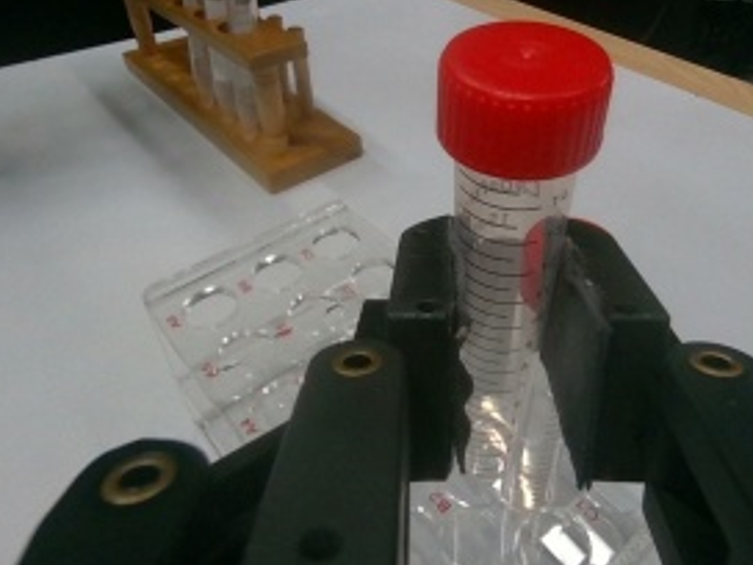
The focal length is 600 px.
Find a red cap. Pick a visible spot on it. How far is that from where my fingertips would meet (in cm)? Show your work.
Where the fingertips would meet: at (489, 272), depth ~ 11.2 cm
Red cap: at (527, 73), depth ~ 5.8 cm
Forward = object depth - fingertip depth = 5.8 - 11.2 = -5.4 cm
Right of the fingertips ~ -0.1 cm
Down from the fingertips ~ -2.3 cm
Total distance = sqrt(forward**2 + right**2 + down**2) = sqrt((-5.4)**2 + (-0.1)**2 + (-2.3)**2) = 5.9 cm
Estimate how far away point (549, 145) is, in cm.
6.0
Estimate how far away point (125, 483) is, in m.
0.059
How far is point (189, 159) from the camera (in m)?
0.388
